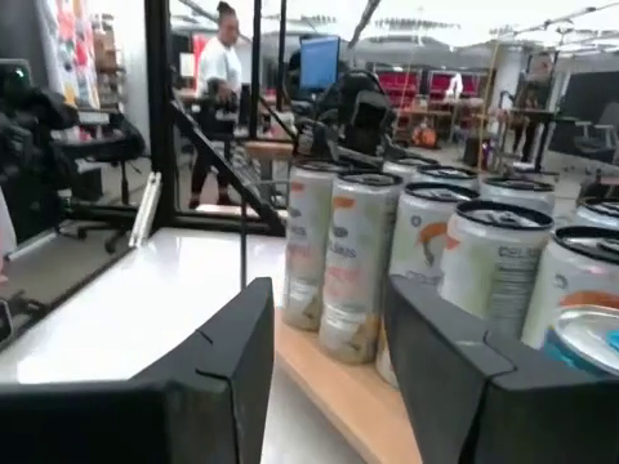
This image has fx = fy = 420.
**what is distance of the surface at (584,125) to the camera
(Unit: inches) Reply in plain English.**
Its depth is about 186.4 inches.

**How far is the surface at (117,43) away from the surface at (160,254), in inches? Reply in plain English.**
Roughly 149.8 inches in a straight line.

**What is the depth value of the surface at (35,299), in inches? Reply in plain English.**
Depth: 19.2 inches.

